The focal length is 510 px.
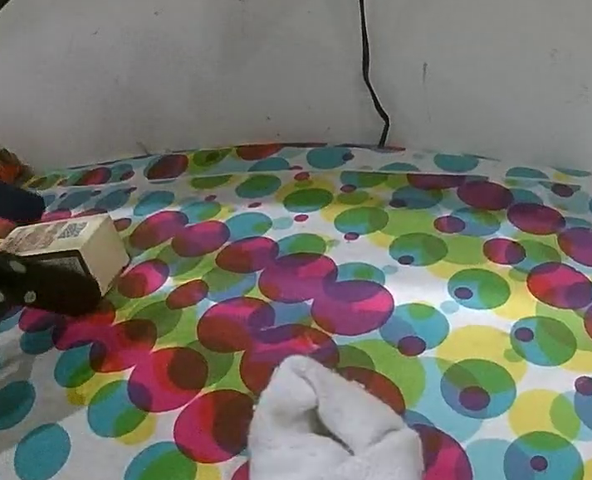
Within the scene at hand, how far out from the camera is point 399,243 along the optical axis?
0.712 ft

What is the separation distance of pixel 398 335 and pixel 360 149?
0.145 meters

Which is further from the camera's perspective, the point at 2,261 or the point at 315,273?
the point at 315,273

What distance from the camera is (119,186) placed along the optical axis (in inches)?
12.30

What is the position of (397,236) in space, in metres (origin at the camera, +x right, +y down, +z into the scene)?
(0.044, -0.002, 0.221)

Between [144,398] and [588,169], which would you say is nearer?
[144,398]

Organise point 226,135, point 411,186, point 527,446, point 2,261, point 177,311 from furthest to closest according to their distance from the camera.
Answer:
1. point 226,135
2. point 411,186
3. point 177,311
4. point 2,261
5. point 527,446

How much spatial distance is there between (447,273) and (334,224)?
61mm

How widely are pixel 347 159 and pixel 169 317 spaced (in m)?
0.138

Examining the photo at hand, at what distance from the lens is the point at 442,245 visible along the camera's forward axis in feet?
0.698

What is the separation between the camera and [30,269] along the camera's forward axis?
0.581 ft

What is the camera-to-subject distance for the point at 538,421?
134mm

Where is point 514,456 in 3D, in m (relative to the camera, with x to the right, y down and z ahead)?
(0.063, 0.060, 0.126)

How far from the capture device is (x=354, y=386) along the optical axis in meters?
0.113

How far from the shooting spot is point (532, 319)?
17.0 centimetres

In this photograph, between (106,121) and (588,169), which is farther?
(106,121)

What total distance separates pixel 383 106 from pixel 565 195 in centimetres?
11.1

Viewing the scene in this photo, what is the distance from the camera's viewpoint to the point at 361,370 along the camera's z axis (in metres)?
0.162

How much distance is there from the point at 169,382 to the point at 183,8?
0.220 m

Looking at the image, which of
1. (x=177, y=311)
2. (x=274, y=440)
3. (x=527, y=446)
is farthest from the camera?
(x=177, y=311)

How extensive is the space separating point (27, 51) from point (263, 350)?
297 mm

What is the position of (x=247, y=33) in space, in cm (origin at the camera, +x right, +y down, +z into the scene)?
(-2.9, -12.2, 27.9)

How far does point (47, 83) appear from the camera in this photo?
0.332m
